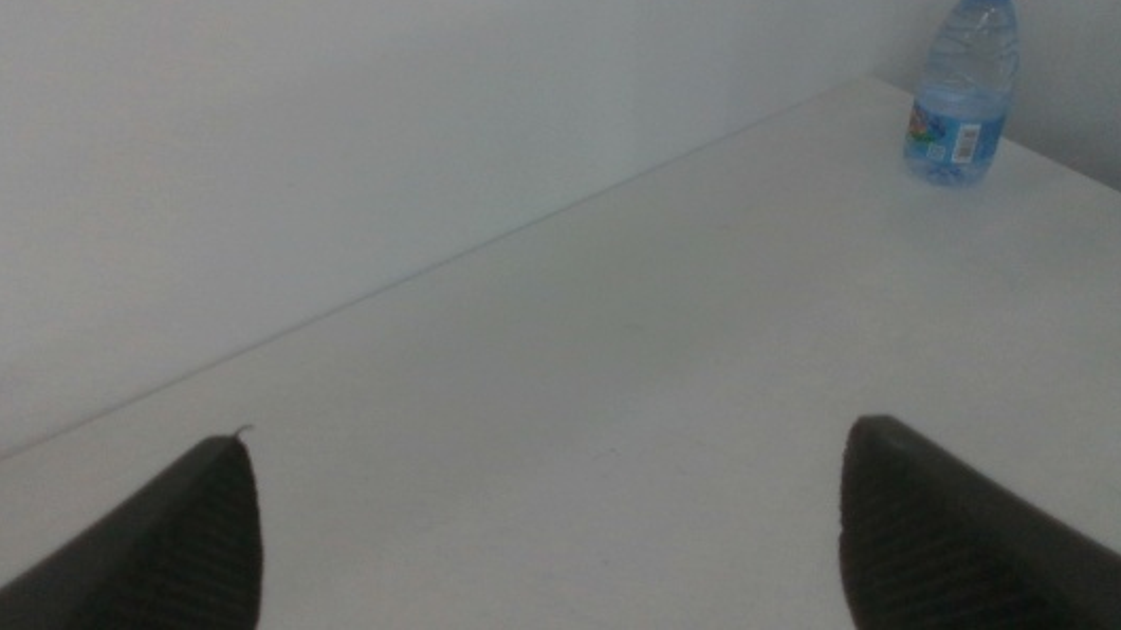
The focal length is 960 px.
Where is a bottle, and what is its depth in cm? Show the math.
Location: (965, 94)
Endpoints: (926, 59), (1011, 85)
Span in pixels = √((1011 - 926)² + (85 - 59)²) = 89 px
True span ≈ 6.0 cm
Distance from the camera = focal length × true span / span in pixels = 960 × 6.0 / 89 = 64.7 cm
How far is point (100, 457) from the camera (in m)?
0.598
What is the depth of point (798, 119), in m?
0.848
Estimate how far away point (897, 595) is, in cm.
10.4
